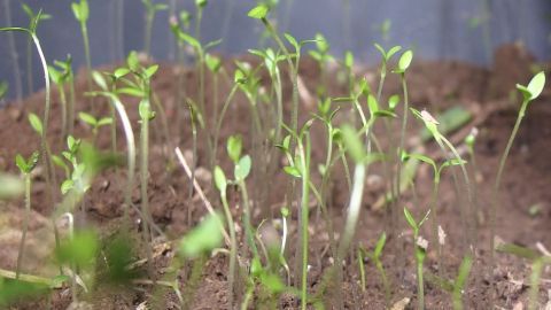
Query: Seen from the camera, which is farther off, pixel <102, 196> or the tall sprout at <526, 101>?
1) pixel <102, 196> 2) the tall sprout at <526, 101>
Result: 1
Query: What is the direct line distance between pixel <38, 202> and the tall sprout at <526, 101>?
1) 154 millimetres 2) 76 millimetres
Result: 1
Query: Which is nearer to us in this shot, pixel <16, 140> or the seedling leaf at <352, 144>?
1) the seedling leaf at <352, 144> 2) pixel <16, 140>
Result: 1
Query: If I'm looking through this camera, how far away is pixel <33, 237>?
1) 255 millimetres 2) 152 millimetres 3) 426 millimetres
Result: 1
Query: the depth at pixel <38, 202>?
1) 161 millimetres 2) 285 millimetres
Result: 2
